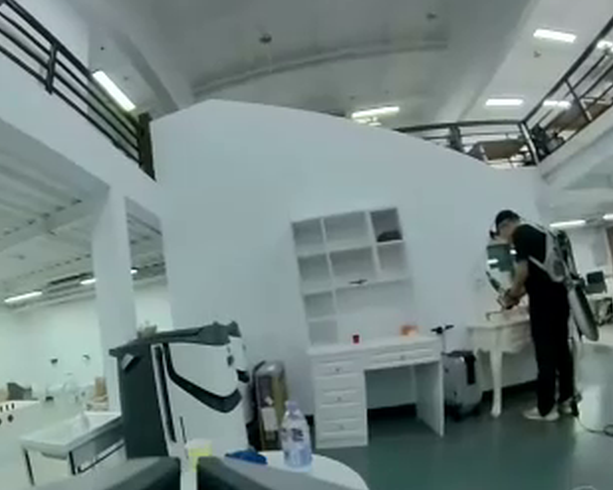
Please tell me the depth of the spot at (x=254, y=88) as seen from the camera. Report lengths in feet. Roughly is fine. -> The spot at (x=254, y=88) sits 22 ft from the camera.
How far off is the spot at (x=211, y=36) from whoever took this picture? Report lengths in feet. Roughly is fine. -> Relative to the camera, the spot at (x=211, y=36) sits at a depth of 17 ft.
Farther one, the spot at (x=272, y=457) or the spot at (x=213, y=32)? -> Seen from the camera, of the spot at (x=272, y=457) and the spot at (x=213, y=32) the further one is the spot at (x=213, y=32).
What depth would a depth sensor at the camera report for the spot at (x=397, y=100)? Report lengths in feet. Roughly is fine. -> Along the camera's viewing axis, the spot at (x=397, y=100) is 26 ft out.
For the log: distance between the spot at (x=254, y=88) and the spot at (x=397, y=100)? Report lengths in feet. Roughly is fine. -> The segment joining the spot at (x=254, y=88) and the spot at (x=397, y=100) has a length of 12 ft.
